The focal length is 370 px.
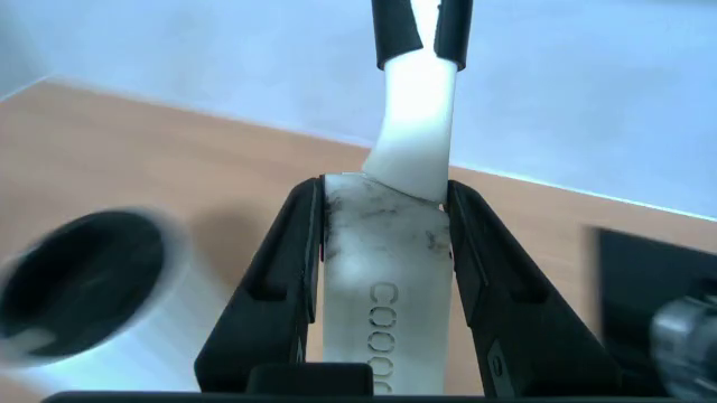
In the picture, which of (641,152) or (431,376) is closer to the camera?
(431,376)

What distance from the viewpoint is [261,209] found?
0.586 meters

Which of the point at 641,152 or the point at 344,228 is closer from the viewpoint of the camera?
the point at 344,228

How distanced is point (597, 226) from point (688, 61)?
0.237m

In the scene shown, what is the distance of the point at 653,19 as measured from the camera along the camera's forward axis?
0.404 metres

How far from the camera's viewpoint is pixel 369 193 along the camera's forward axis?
12.1 centimetres

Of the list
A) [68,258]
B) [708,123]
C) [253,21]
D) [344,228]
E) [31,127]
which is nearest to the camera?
[344,228]

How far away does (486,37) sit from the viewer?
48.0 cm

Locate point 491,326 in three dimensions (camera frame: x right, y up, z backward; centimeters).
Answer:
(3.2, -3.0, -8.5)

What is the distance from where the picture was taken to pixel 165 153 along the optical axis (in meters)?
0.697

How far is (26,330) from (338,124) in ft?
1.696

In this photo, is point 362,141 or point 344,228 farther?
point 362,141

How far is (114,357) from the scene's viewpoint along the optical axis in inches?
10.19

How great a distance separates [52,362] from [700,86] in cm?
68.5

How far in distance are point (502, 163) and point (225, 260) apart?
0.462m

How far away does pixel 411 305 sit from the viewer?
4.71 inches

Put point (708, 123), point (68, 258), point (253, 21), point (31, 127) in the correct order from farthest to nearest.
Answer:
point (31, 127) > point (253, 21) > point (708, 123) > point (68, 258)

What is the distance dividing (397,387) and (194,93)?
79.3 centimetres

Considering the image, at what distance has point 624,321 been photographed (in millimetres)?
443

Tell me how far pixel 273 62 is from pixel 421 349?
610 mm

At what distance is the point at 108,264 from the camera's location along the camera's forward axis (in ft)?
0.982

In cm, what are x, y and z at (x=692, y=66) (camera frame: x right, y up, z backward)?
(39.2, 15.3, -42.1)

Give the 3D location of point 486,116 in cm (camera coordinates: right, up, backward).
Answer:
(20.1, 12.5, -55.9)
